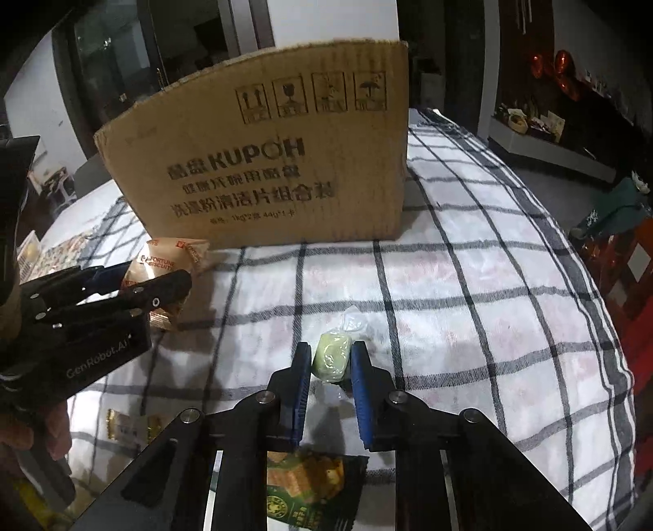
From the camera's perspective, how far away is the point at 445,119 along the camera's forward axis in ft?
1.300

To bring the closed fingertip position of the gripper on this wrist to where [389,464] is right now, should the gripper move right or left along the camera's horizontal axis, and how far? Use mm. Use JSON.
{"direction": "right", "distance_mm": 30}

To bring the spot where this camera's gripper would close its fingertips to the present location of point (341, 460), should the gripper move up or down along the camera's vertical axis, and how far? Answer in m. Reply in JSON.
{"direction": "down", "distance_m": 0.053}

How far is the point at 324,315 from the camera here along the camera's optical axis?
0.166 metres

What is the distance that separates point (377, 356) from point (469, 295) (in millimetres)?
81

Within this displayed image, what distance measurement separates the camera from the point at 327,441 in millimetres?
117

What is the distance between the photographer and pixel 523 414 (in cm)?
10.3

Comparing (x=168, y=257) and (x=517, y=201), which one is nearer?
(x=168, y=257)

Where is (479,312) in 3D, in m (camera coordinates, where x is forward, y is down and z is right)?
(0.152, 0.021, 0.103)

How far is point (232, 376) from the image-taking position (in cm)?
14.5

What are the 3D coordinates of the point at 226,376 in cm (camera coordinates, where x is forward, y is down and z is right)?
(14.5, 6.1, -6.7)

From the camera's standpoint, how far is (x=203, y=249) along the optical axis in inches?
7.00

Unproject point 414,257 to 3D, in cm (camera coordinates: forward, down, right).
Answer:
(18.8, -1.9, 6.6)

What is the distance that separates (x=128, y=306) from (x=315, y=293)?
0.122m

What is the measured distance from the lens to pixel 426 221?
21.2 centimetres

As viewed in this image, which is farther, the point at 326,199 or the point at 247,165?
the point at 326,199

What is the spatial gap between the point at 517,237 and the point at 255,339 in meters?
0.244

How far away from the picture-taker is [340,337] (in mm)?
118

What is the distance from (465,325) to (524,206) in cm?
18.6

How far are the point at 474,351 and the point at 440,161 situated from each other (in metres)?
0.254

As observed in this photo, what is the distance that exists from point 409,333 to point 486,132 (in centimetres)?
263.2

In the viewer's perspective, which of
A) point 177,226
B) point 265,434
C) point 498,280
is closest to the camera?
point 265,434

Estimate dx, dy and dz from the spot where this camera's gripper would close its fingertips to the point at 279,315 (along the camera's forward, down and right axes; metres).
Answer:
(0.040, -0.013, -0.036)

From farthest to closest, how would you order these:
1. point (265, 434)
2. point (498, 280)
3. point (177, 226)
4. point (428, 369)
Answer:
1. point (177, 226)
2. point (498, 280)
3. point (428, 369)
4. point (265, 434)

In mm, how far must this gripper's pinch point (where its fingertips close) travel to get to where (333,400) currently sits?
31

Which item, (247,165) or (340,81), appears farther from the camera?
(247,165)

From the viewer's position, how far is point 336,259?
195 mm
